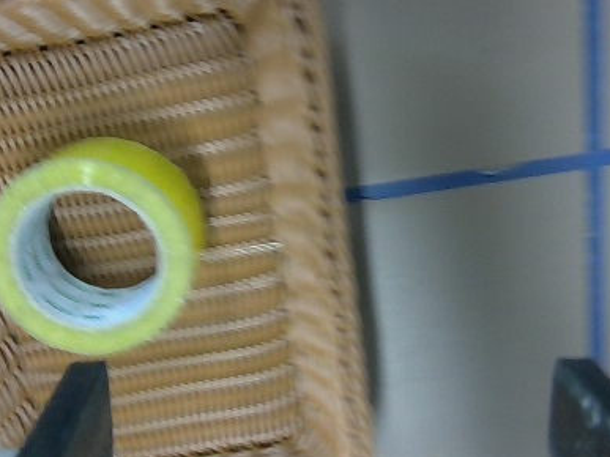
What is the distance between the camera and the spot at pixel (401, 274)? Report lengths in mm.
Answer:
Around 450 millimetres.
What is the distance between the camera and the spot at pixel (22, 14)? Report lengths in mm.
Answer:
Around 351 millimetres.
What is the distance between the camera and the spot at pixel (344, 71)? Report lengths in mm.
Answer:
Around 408 millimetres.
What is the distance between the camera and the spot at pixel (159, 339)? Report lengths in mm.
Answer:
Around 461 millimetres.
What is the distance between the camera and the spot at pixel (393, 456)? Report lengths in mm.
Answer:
Around 496 millimetres.
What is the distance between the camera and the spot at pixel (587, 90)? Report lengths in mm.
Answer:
Around 411 millimetres.
